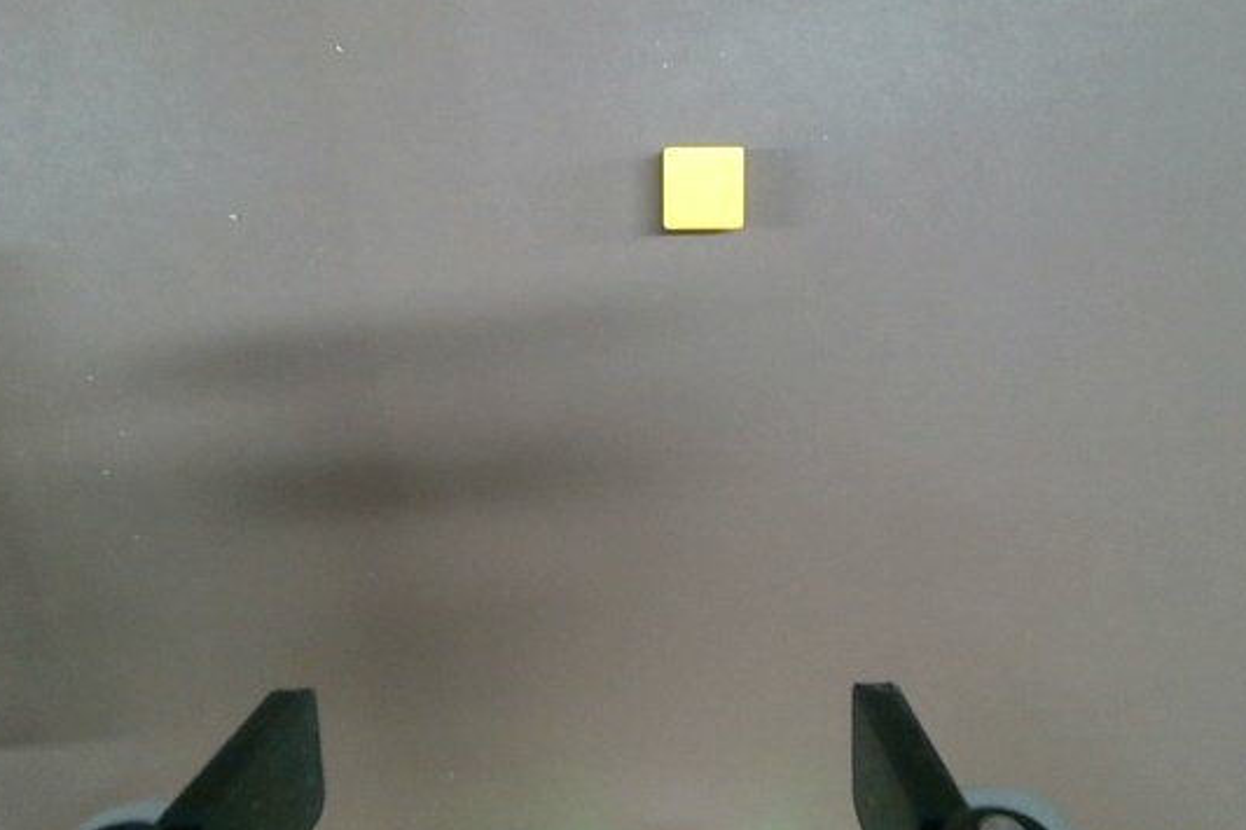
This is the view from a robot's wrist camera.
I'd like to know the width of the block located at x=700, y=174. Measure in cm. 5.0 centimeters
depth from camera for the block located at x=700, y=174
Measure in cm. 55.7 centimeters
